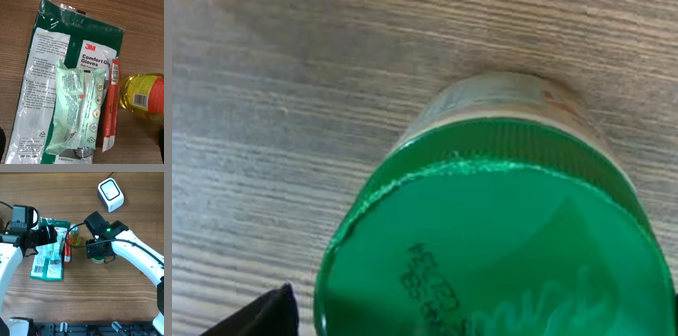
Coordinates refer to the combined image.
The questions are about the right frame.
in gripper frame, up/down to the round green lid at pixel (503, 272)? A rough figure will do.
up by 16 mm

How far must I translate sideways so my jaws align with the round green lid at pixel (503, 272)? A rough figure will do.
right by 4 mm

